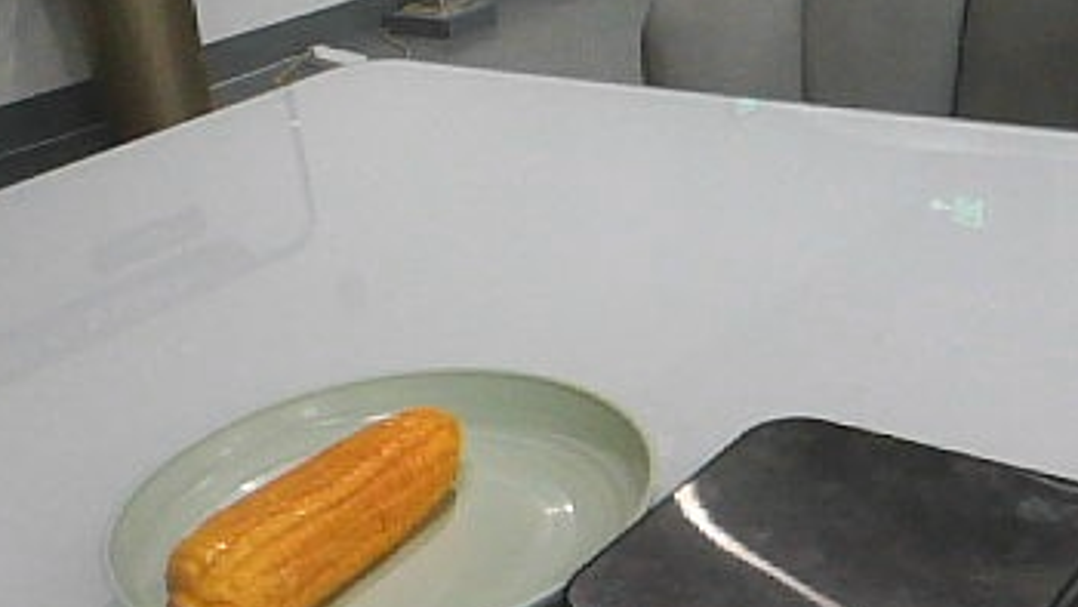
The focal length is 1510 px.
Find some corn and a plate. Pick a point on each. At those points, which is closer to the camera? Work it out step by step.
Corn: pixel (297, 540), depth ≈ 50.7 cm
Plate: pixel (559, 463), depth ≈ 59.5 cm
Comparison: 50.7 < 59.5
Closer: corn
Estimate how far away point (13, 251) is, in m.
0.898
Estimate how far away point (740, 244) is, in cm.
80.6
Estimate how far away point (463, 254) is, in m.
0.834
